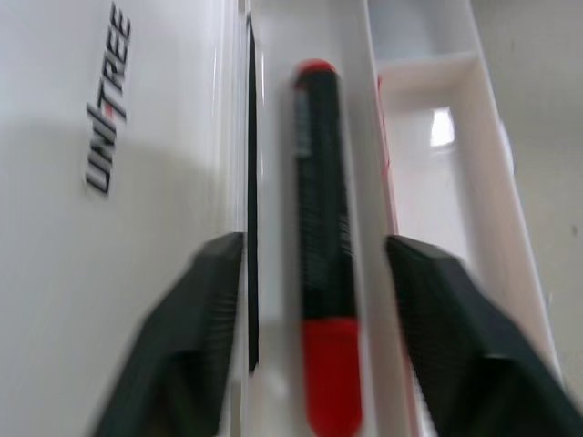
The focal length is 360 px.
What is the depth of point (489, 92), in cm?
12.5
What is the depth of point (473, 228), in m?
0.123
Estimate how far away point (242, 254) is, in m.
0.115
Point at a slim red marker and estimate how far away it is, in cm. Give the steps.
Position in the image: (329, 309)
Endpoints: (299, 249), (351, 247)
Apparent size = √((351 - 299)² + (249 - 247)²) = 52 px
Real size ≈ 1.6 cm
Depth = focal length × real size / apparent size = 360 × 1.6 / 52 = 11.1 cm
